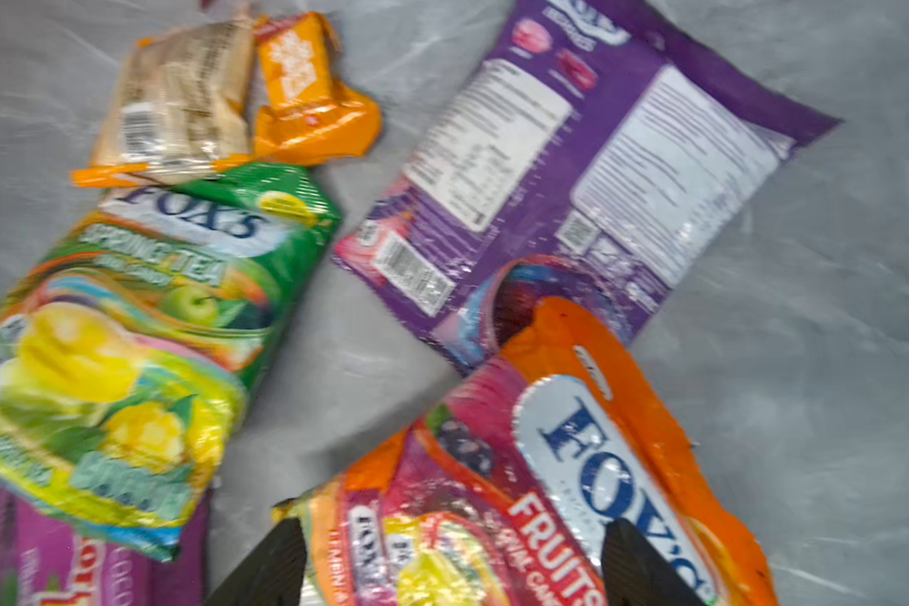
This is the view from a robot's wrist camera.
With a gradient filter shading the upper part of the frame, which of the large green packet @ column 89, row 399 or the small orange packet @ column 318, row 120 receives heavier shading?
a. the large green packet b. the small orange packet
Answer: b.
Zoomed in at the bottom of this image and scrolling up, which of the small orange packet @ column 318, row 120 or the large green packet @ column 89, row 399 comes into view first?
a. the small orange packet b. the large green packet
Answer: b.
Is the left half of the image free of the small orange packet @ column 318, row 120?
a. yes b. no
Answer: b.
To come at the large green packet @ column 89, row 399 from its side facing the gripper, should you approach it from its right or left, in the camera's view?
a. left b. right
Answer: b.
For an arm entering from the left edge of the camera's view, which of the small orange packet @ column 318, row 120 or the large green packet @ column 89, row 399 is first in line?
a. the small orange packet b. the large green packet
Answer: b.
